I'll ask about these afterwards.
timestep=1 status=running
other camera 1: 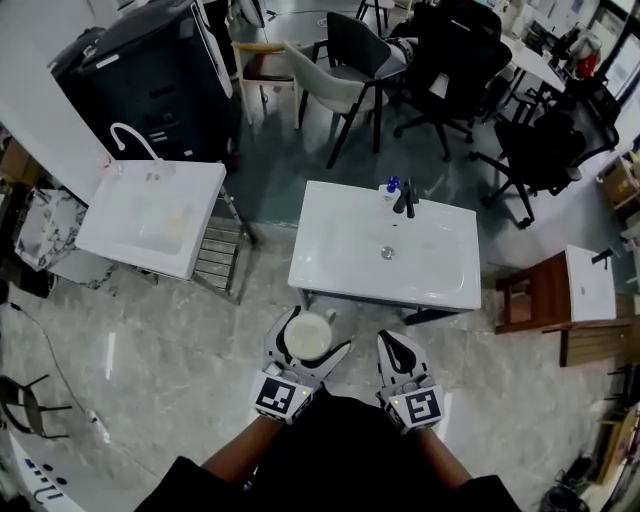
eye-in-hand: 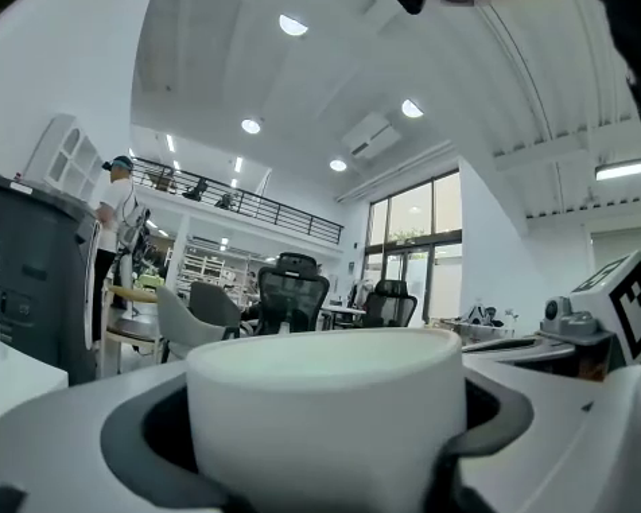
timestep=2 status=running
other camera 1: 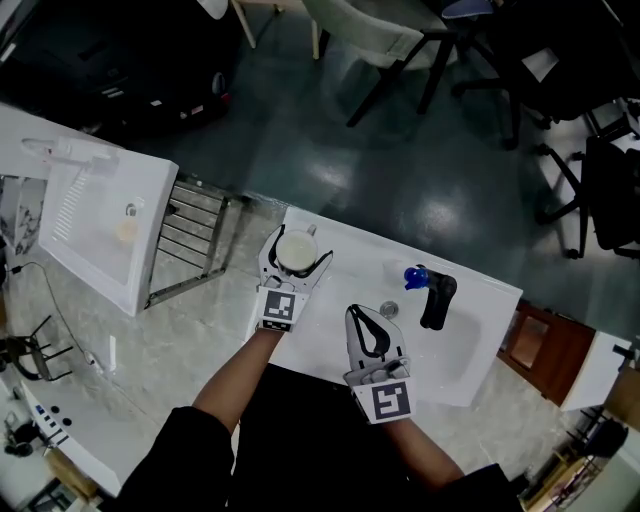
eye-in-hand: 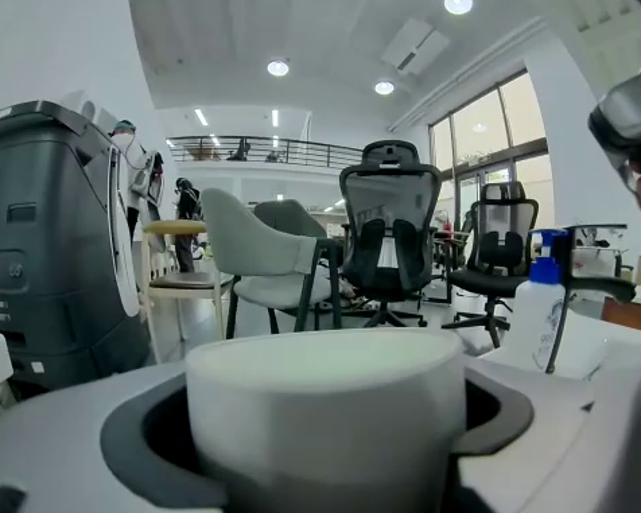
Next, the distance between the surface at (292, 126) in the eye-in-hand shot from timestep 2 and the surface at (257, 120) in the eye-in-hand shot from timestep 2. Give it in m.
The 3D distance between the surface at (292, 126) in the eye-in-hand shot from timestep 2 and the surface at (257, 120) in the eye-in-hand shot from timestep 2 comes to 1.14 meters.
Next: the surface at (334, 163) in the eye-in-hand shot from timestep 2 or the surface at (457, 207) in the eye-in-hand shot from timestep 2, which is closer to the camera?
Between the surface at (334, 163) in the eye-in-hand shot from timestep 2 and the surface at (457, 207) in the eye-in-hand shot from timestep 2, the lens is nearest to the surface at (457, 207) in the eye-in-hand shot from timestep 2.
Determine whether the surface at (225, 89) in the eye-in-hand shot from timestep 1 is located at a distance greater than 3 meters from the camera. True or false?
True.
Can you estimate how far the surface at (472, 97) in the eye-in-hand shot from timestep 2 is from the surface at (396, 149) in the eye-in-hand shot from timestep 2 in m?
Between the surface at (396, 149) in the eye-in-hand shot from timestep 2 and the surface at (472, 97) in the eye-in-hand shot from timestep 2, the distance is 5.25 meters.
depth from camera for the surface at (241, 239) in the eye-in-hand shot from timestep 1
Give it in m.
The camera is separated from the surface at (241, 239) in the eye-in-hand shot from timestep 1 by 6.09 meters.
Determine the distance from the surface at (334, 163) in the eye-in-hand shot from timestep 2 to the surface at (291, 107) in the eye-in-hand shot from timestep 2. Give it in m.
distance from the surface at (334, 163) in the eye-in-hand shot from timestep 2 to the surface at (291, 107) in the eye-in-hand shot from timestep 2 is roughly 2.06 meters
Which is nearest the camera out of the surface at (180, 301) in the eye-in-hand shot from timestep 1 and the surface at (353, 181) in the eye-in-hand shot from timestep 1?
Of the two, the surface at (180, 301) in the eye-in-hand shot from timestep 1 and the surface at (353, 181) in the eye-in-hand shot from timestep 1, the one nearest the camera is the surface at (180, 301) in the eye-in-hand shot from timestep 1.
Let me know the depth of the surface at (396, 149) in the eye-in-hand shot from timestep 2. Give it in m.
The distance between the lens and the surface at (396, 149) in the eye-in-hand shot from timestep 2 is 0.88 meters.
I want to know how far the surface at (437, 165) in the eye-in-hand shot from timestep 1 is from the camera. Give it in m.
Judging by eye, the surface at (437, 165) in the eye-in-hand shot from timestep 1 is 4.35 meters from the camera.
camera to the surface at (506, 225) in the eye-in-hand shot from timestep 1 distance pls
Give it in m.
The surface at (506, 225) in the eye-in-hand shot from timestep 1 lies at roughly 2.81 meters from the camera.
